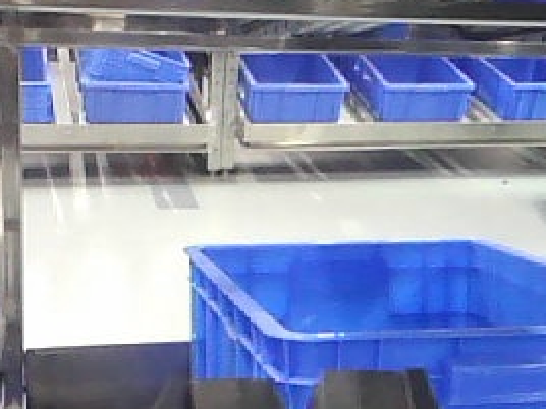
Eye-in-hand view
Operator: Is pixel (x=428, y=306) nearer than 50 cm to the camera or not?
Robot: nope
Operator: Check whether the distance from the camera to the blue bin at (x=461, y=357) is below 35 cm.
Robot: nope
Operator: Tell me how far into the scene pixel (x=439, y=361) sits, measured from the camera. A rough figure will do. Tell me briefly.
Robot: The camera sees pixel (x=439, y=361) at a depth of 62 cm.
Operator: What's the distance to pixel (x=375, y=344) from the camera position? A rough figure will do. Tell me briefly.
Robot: Pixel (x=375, y=344) has a depth from the camera of 62 cm.
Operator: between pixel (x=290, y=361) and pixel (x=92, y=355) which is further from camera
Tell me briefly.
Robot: For pixel (x=290, y=361) versus pixel (x=92, y=355), the deeper object is pixel (x=92, y=355).
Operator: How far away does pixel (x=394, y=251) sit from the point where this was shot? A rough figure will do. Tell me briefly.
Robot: Seen from the camera, pixel (x=394, y=251) lies at a depth of 104 cm.
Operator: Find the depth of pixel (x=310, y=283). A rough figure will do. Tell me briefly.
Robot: The depth of pixel (x=310, y=283) is 101 cm.
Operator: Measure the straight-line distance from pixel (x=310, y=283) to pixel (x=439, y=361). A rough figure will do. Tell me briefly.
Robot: Taking depth into account, pixel (x=310, y=283) and pixel (x=439, y=361) are 39 cm apart.
